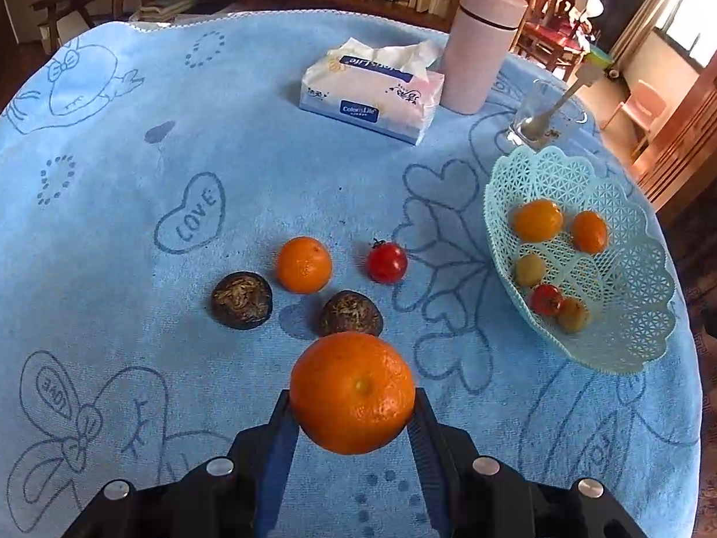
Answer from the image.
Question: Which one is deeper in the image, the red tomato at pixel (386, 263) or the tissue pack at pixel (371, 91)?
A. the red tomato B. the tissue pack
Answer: B.

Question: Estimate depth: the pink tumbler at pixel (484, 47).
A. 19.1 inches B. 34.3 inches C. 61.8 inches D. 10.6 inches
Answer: D.

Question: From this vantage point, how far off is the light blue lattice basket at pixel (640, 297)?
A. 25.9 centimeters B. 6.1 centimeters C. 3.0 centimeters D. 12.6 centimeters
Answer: A.

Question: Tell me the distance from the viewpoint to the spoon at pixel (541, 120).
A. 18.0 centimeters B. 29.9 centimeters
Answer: B.

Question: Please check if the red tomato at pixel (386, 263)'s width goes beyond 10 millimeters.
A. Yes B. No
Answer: A.

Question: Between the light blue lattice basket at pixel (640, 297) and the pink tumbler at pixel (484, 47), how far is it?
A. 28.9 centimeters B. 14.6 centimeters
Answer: A.

